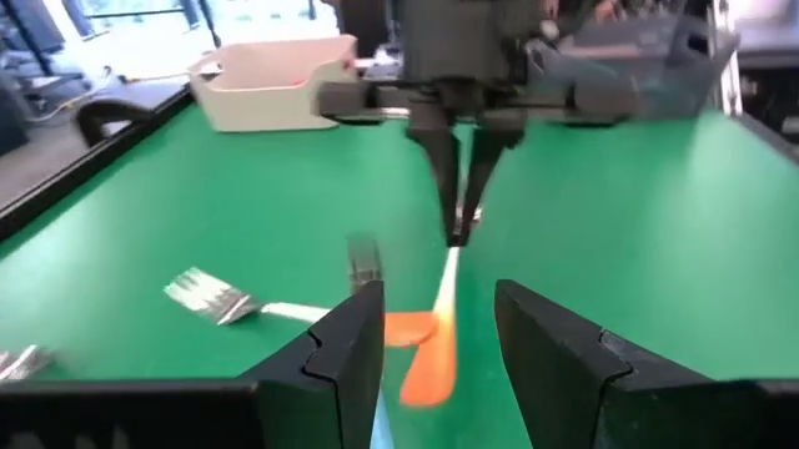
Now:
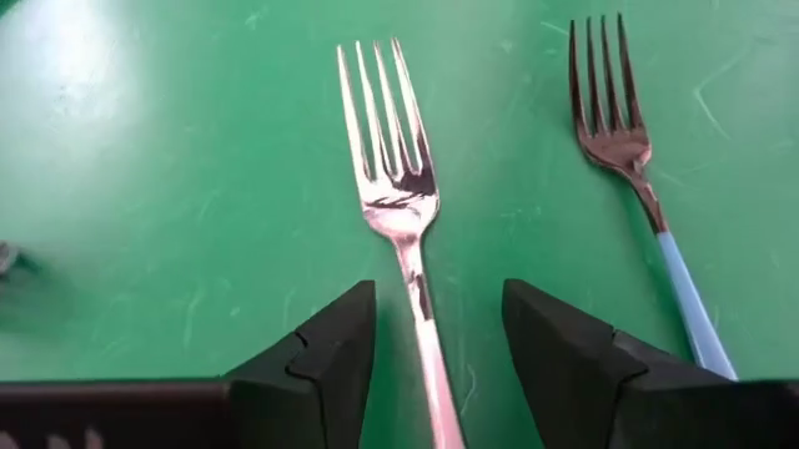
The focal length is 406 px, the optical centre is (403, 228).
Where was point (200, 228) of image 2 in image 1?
[155, 344]
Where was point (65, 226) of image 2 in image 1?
[79, 348]
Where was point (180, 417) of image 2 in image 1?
on the gripper
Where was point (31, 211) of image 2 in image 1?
[60, 342]
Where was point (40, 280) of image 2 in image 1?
[62, 374]
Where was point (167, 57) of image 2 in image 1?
[149, 261]
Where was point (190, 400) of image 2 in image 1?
on the gripper
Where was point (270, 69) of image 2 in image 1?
[204, 267]
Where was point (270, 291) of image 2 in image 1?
[185, 369]
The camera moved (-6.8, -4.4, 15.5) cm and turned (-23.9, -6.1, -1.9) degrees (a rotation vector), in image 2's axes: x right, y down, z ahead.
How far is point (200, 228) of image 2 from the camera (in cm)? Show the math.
Same point in image 1: (155, 344)
Lens distortion: small
Corrected for the turn = (155, 344) rotated by (23.9, 6.1, 1.9) degrees = (216, 163)
Shift in y = 163 - 228 = -65 px
Pixels from centre = 163 - 228 = -65 px
Depth = (focal length * move down - pixels from centre * move ahead) / shift = (406 * (-4.4) - (-65) * 15.5) / (-65) = (-1786.4 - (-1007.5)) / (-65) = -778.9 / (-65) = 12.0 cm
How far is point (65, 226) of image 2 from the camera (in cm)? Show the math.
Same point in image 1: (79, 348)
Lens distortion: small
Corrected for the turn = (79, 348) rotated by (23.9, 6.1, 1.9) degrees = (151, 164)
Shift in x = 151 - 65 = 86 px
Pixels from centre = 151 - 403 = -252 px
Depth = (focal length * move right - pixels from centre * move ahead) / shift = (406 * (-6.8) - (-252) * 15.5) / 86 = (-2760.8 - (-3906)) / 86 = 1145.2 / 86 = 13.3 cm
